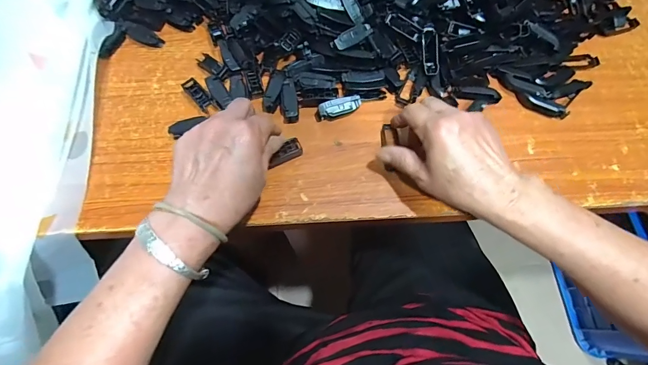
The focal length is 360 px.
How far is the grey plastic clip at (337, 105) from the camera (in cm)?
40.7
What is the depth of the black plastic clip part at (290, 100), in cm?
40.7
